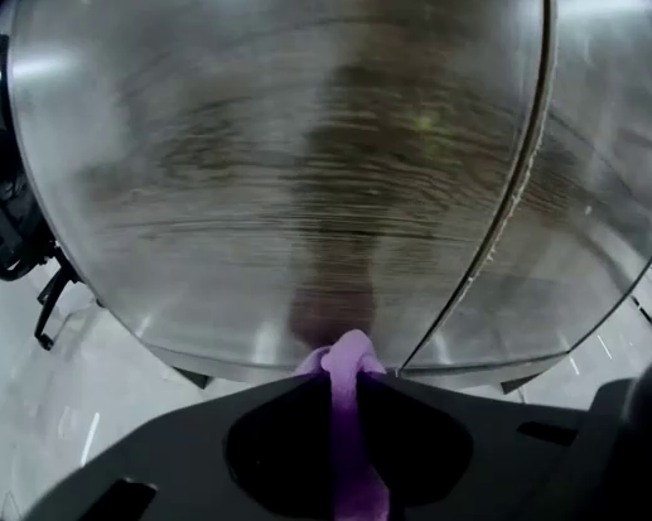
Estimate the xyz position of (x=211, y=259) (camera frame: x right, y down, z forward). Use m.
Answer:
(-0.070, -0.002, 0.108)

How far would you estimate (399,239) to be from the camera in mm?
92

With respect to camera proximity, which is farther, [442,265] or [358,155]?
[442,265]

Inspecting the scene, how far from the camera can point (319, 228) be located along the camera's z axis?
9.2 centimetres

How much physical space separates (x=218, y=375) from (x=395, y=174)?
326mm

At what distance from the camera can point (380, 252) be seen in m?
0.098

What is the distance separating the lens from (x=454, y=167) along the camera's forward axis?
6.8 centimetres

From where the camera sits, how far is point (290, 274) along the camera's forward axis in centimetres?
11.1

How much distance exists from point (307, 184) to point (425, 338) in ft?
0.502

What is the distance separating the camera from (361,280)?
110 mm

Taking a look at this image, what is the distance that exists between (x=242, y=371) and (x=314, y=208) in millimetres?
236

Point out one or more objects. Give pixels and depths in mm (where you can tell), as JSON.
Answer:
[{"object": "purple cloth", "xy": [349, 444]}, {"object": "wooden cabinet door", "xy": [308, 174], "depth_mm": 77}]

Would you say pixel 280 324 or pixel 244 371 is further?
pixel 244 371

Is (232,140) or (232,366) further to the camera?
(232,366)

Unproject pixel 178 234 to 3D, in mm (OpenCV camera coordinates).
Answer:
(-87, -17, 98)

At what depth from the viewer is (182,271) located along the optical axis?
11.6cm

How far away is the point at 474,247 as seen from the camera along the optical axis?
0.295ft

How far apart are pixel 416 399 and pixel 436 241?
0.246 ft
